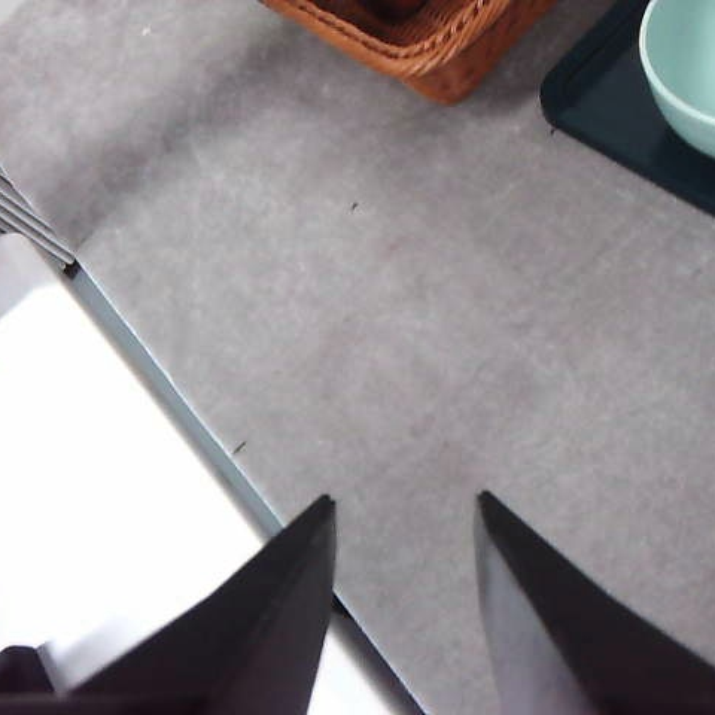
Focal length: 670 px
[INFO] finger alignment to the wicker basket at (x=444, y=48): 2.1 cm right, then 9.4 cm up
